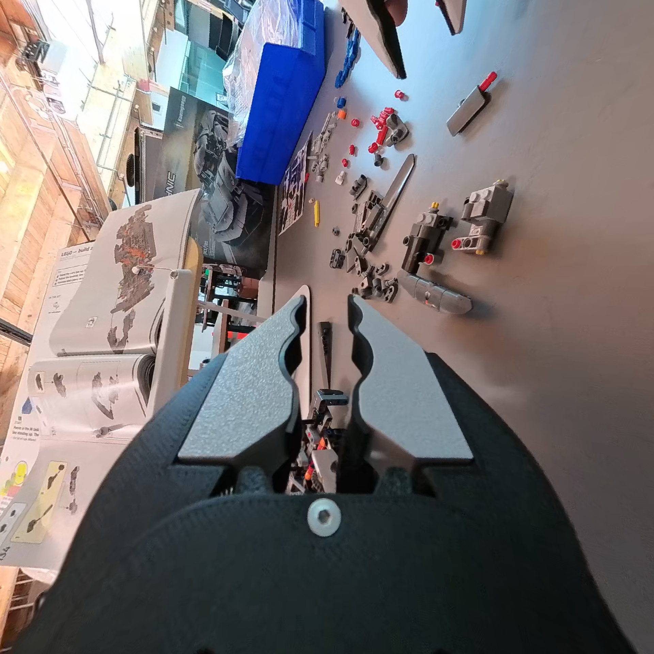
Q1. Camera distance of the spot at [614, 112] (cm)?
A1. 11.4 centimeters

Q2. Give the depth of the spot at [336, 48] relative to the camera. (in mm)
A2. 421 millimeters

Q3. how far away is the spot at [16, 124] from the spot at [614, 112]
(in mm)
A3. 6335 millimeters

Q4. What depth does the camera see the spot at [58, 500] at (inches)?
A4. 12.9 inches

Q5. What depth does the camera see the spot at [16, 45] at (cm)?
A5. 325.5 centimeters

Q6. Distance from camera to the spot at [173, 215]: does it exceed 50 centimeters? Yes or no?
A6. No

